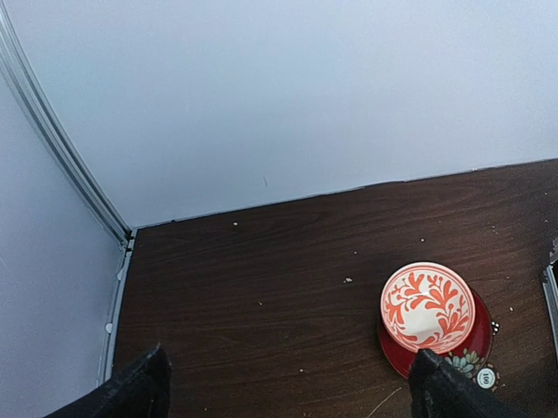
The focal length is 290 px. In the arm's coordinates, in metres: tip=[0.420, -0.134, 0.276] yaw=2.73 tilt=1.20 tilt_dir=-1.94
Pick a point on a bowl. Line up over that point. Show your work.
Bowl: at (427, 300)
Spot straight below the gripper: below the image
Gap right in the image ≈ 0.151 m
Gap up in the image ≈ 0.132 m
Image right, in the arm's axes = (cos(yaw), sin(yaw)) = (cos(2.73), sin(2.73)) = (-0.916, 0.400)
Image up, in the arm's axes = (-sin(yaw), cos(yaw)) = (-0.400, -0.916)
Move = gap right × image right + gap up × image up = 0.151 × (-0.916, 0.400) + 0.132 × (-0.400, -0.916) = (-0.191, -0.061) m
New position = tip + move = (0.420, -0.134) + (-0.191, -0.061) = (0.229, -0.195) m
Length of the move = √((-0.191)² + (-0.061)²) = 0.201 m
Already lined up (within 0.02 m)? 0.201 ≥ 0.02, so no
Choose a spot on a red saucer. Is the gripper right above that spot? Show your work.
Red saucer: at (469, 356)
Spot straight below the gripper: below the image
Gap right in the image ≈ 0.197 m
Gap up in the image ≈ 0.051 m
Image right, in the arm's axes = (cos(yaw), sin(yaw)) = (cos(2.73), sin(2.73)) = (-0.916, 0.400)
Image up, in the arm's axes = (-sin(yaw), cos(yaw)) = (-0.400, -0.916)
Move = gap right × image right + gap up × image up = 0.197 × (-0.916, 0.400) + 0.051 × (-0.400, -0.916) = (-0.201, 0.032) m
New position = tip + move = (0.420, -0.134) + (-0.201, 0.032) = (0.219, -0.102) m
Length of the move = √((-0.201)² + 0.032²) = 0.204 m
Lined up (within 0.02 m)? 0.204 ≥ 0.02, so no
